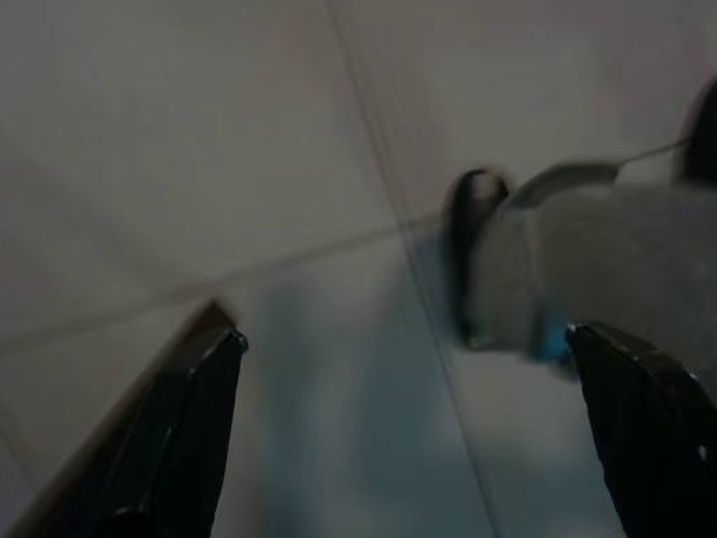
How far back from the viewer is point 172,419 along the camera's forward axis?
0.077 m

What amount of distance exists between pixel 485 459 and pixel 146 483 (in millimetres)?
651

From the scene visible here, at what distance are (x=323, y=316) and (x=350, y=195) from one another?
0.432 ft

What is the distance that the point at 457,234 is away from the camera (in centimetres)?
58.3

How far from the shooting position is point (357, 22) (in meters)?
0.544

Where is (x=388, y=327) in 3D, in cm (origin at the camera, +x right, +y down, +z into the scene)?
(3.2, 6.2, 61.1)

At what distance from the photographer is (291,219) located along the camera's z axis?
0.585 m

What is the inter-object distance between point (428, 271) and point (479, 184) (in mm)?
105

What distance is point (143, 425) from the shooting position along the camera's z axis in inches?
2.99

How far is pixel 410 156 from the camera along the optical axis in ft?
1.884

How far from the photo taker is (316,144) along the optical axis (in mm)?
569

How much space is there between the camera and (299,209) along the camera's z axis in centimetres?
58.3

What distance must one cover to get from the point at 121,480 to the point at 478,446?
0.637 meters

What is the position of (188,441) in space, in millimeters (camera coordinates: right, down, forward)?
(-24, 24, 79)

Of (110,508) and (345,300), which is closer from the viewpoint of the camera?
(110,508)

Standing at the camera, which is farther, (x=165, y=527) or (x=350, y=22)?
(x=350, y=22)

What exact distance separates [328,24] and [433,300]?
29.9 centimetres

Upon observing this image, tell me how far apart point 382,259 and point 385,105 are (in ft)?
0.513

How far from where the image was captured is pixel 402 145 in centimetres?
57.1

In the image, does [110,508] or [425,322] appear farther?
[425,322]

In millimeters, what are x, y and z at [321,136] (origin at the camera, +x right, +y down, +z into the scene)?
(-37, -134, 567)
